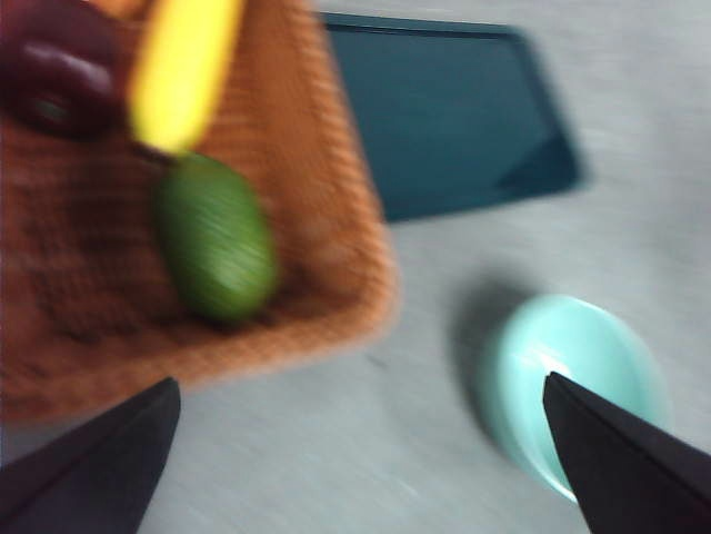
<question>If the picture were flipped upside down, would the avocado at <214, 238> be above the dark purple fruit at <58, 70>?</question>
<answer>yes</answer>
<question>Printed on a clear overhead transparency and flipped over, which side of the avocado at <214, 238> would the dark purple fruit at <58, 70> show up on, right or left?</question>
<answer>right</answer>
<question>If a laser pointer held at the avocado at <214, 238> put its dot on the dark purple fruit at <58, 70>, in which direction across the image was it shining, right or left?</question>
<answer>left</answer>
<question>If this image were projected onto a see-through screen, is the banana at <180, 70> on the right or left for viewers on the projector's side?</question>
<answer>left</answer>
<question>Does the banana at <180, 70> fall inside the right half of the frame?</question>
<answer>no</answer>
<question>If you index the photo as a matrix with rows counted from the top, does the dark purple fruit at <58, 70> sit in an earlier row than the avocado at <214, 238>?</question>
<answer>yes</answer>
